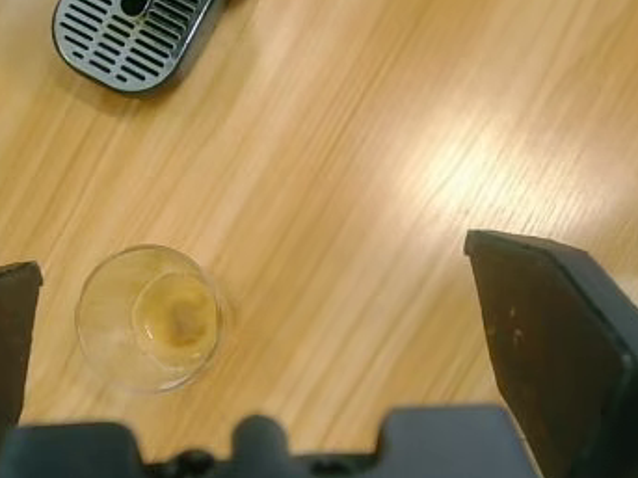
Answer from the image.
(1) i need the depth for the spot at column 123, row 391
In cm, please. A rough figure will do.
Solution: around 33 cm
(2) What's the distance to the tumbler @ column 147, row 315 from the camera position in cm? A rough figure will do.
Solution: around 33 cm
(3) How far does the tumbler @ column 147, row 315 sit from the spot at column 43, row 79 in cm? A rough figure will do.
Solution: around 17 cm
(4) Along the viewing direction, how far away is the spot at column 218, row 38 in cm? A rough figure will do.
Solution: around 36 cm
